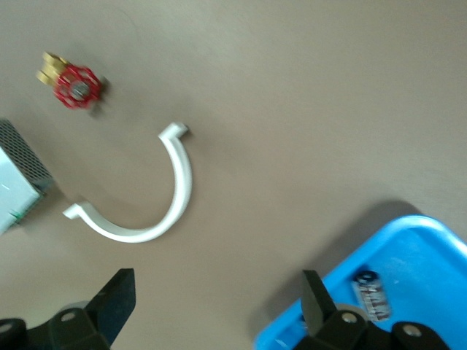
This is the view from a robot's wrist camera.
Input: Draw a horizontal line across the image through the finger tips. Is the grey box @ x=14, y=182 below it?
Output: No.
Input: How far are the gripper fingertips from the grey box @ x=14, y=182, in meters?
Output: Straight-line range from the fingertips to the grey box @ x=14, y=182: 0.335 meters.
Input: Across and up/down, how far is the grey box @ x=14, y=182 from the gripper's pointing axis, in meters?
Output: The alignment correction needed for the grey box @ x=14, y=182 in the end effector's frame is 0.270 meters left and 0.040 meters up.
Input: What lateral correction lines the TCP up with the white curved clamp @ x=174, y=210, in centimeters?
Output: Measured left/right from the fingertips, the white curved clamp @ x=174, y=210 sits 6.2 centimeters left.
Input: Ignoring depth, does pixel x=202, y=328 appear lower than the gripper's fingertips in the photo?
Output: Yes.
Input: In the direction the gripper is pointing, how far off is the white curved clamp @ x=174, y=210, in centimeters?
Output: The approach-axis offset between the TCP and the white curved clamp @ x=174, y=210 is 17.1 centimeters.
